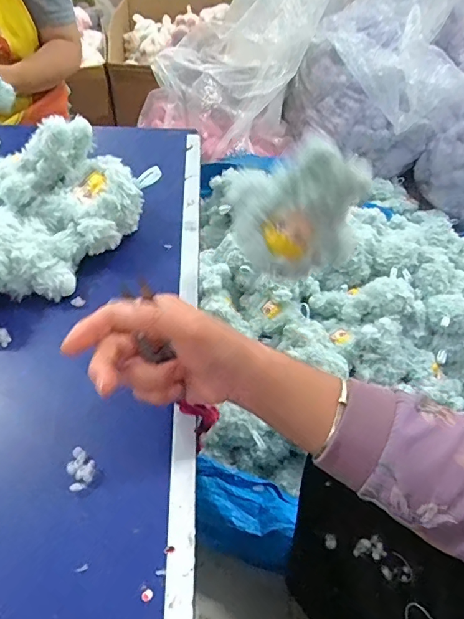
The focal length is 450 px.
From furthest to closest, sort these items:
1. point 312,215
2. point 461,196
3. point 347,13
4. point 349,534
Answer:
point 461,196, point 347,13, point 349,534, point 312,215

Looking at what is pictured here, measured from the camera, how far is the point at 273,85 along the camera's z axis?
117.7 centimetres

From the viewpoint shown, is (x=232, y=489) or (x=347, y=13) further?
(x=347, y=13)

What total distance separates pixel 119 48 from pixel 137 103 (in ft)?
1.327

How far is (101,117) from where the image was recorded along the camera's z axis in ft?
4.484

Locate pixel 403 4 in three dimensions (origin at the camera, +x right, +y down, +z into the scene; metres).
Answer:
(0.404, -0.720, 1.073)

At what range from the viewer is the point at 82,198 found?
476mm

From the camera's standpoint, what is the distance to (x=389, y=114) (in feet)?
3.813

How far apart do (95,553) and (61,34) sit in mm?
921

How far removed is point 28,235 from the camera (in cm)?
44.9

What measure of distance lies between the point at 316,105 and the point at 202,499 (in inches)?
41.02

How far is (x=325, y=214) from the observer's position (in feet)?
1.357

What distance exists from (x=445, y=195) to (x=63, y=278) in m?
1.198

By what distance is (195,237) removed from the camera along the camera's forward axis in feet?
1.715

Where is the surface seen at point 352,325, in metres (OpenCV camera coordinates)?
(0.233, 0.031, 0.876)

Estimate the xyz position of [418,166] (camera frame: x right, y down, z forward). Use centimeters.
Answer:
(52.2, -40.1, 127.6)

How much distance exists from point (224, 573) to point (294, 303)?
1.618 ft

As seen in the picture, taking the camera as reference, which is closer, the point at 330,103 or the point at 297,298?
the point at 297,298

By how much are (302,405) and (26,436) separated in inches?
8.93

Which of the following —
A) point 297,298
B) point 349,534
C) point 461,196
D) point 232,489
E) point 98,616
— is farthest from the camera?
point 461,196

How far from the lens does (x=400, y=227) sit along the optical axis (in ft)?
3.380

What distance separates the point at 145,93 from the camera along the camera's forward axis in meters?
1.241

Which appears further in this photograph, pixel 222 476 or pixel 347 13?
pixel 347 13
